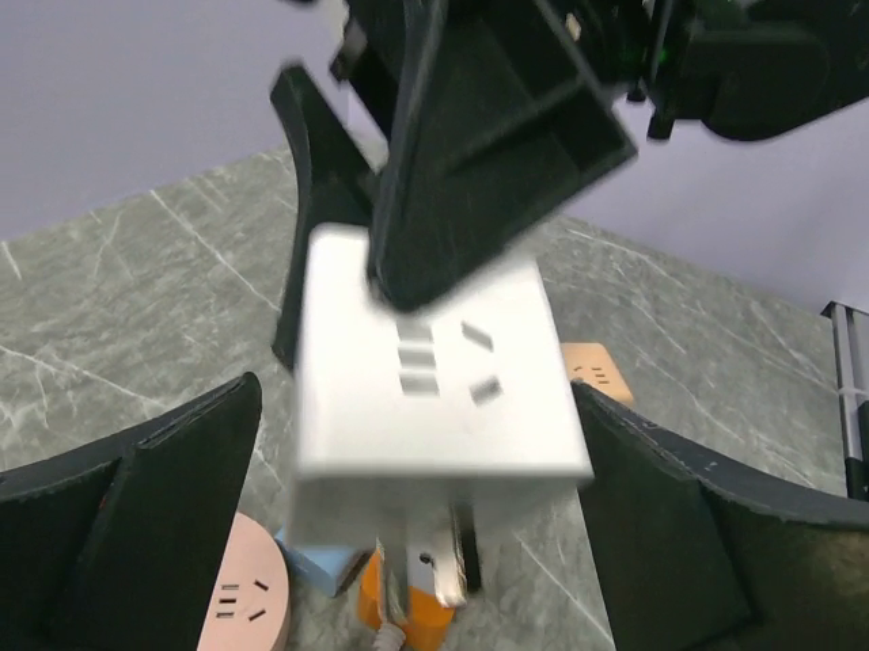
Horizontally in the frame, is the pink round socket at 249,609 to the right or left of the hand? left
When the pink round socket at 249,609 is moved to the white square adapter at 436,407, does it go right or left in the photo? right
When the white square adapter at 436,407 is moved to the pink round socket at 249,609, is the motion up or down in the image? down
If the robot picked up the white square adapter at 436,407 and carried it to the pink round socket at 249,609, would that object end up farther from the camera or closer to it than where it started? farther
